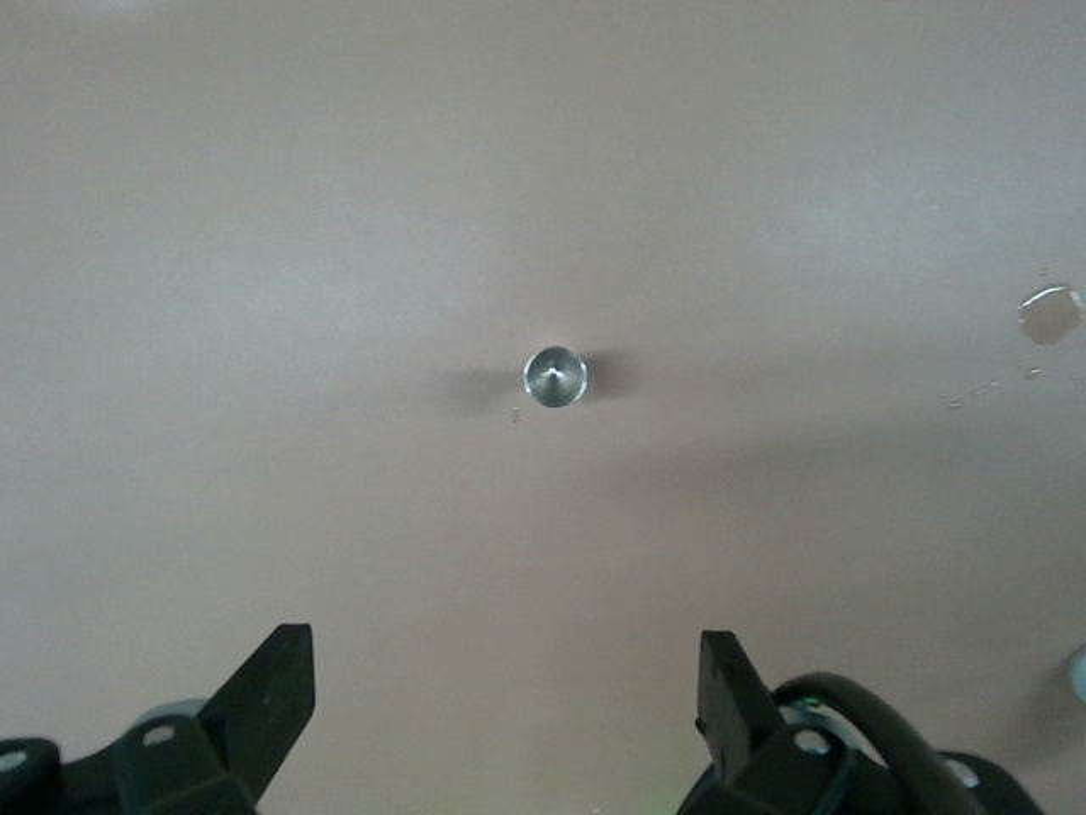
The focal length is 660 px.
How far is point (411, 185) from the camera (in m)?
0.602
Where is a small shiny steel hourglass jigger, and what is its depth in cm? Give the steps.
Pixel: (555, 379)
Edges: (533, 355), (578, 400)
Apparent size = sqrt((578 - 533)^2 + (400 - 355)^2) = 64 px
Actual size ≈ 5.0 cm
Distance = focal length * actual size / apparent size = 660 * 5.0 / 64 = 51.6 cm
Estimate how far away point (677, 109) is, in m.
0.595
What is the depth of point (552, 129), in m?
0.596
